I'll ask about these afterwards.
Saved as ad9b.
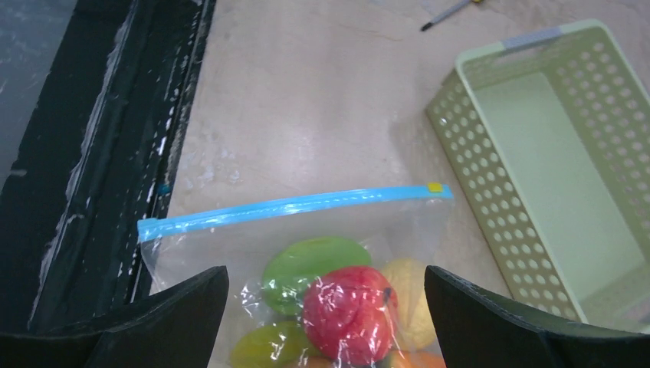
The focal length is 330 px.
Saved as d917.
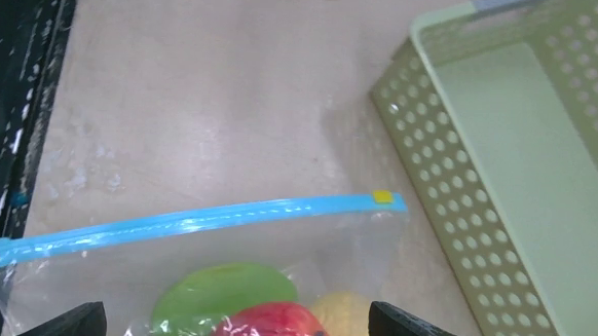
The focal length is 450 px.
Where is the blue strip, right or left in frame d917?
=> left
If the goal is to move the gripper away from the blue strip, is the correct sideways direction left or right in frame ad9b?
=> right
